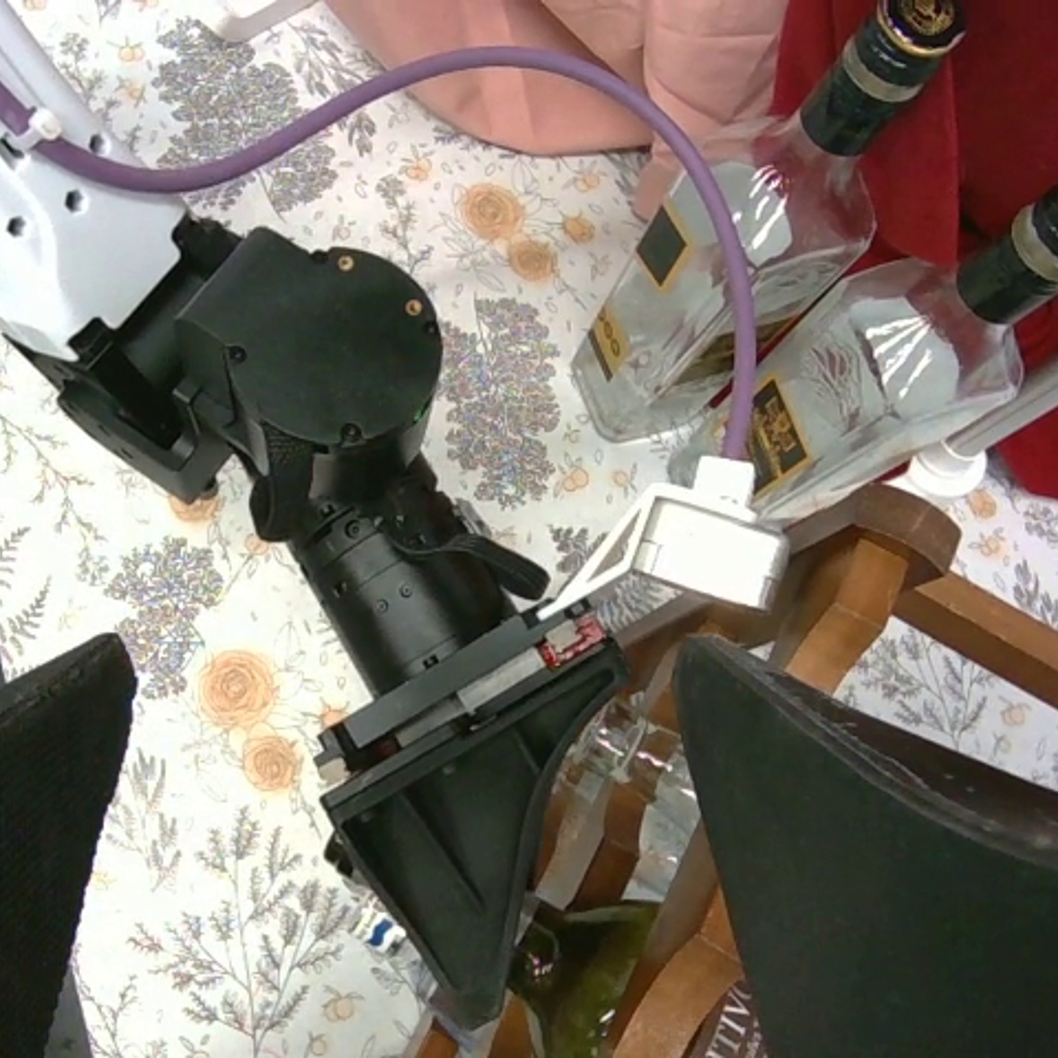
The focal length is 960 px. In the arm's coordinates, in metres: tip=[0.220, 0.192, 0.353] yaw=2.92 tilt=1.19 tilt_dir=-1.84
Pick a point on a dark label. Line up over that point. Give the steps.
Dark label: at (660, 247)
Spot straight below the gripper: (355, 746)
Offset right in the picture ≈ 0.138 m
Offset up in the picture ≈ 0.227 m
Picture right, in the arm's axes = (cos(yaw), sin(yaw)) = (cos(2.92), sin(2.92)) = (-0.976, 0.220)
Picture up, in the arm's axes = (-sin(yaw), cos(yaw)) = (-0.220, -0.976)
Move = offset right * picture right + offset up * picture up = 0.138 * (-0.976, 0.220) + 0.227 * (-0.220, -0.976) = (-0.185, -0.191) m
New position = tip + move = (0.220, 0.192) + (-0.185, -0.191) = (0.035, 0.001) m
Distance to move = sqrt((-0.185)^2 + (-0.191)^2) = 0.266 m
Lined up to begin with (within 0.02 m)? 0.266 >= 0.02, so no
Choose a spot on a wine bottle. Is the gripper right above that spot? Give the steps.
Wine bottle: at (893, 364)
Spot straight below the gripper: (355, 746)
Offset right in the picture ≈ 0.207 m
Offset up in the picture ≈ 0.147 m
Picture right, in the arm's axes = (cos(yaw), sin(yaw)) = (cos(2.92), sin(2.92)) = (-0.976, 0.220)
Picture up, in the arm's axes = (-sin(yaw), cos(yaw)) = (-0.220, -0.976)
Move = offset right * picture right + offset up * picture up = 0.207 * (-0.976, 0.220) + 0.147 * (-0.220, -0.976) = (-0.234, -0.098) m
New position = tip + move = (0.220, 0.192) + (-0.234, -0.098) = (-0.014, 0.094) m
Distance to move = sqrt((-0.234)^2 + (-0.098)^2) = 0.254 m
Lined up (within 0.02 m)? 0.254 >= 0.02, so no
